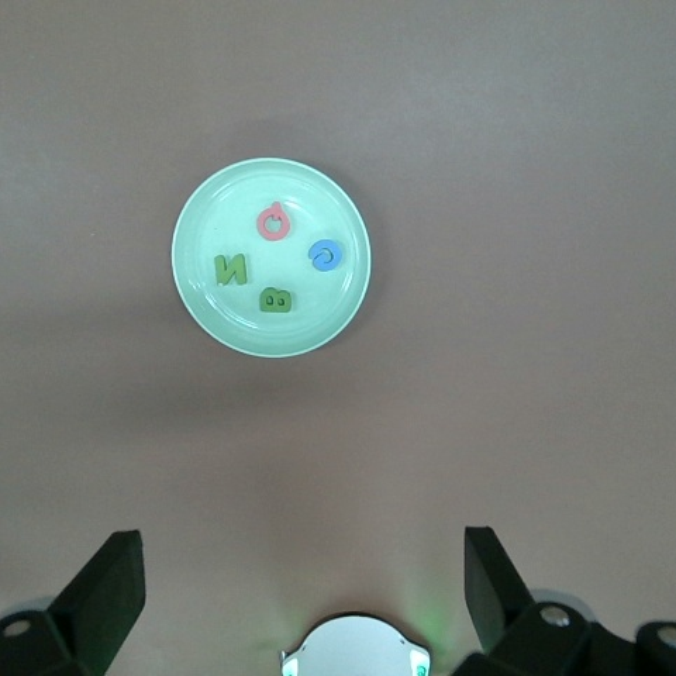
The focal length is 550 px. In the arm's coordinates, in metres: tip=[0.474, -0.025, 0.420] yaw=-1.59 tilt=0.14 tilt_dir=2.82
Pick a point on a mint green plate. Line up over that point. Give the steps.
Mint green plate: at (272, 249)
Spot straight below the gripper: (342, 297)
Gap right in the image ≈ -0.071 m
Gap up in the image ≈ 0.049 m
Image right, in the arm's axes = (cos(yaw), sin(yaw)) = (cos(-1.59), sin(-1.59)) = (-0.019, -1.000)
Image up, in the arm's axes = (-sin(yaw), cos(yaw)) = (1.000, -0.019)
Move = gap right × image right + gap up × image up = -0.071 × (-0.019, -1.000) + 0.049 × (1.000, -0.019) = (0.050, 0.070) m
Target = tip + move = (0.474, -0.025) + (0.050, 0.070) = (0.524, 0.045) m
Length of the move = √(0.050² + 0.070²) = 0.086 m
Already lined up (within 0.02 m)? 0.086 ≥ 0.02, so no
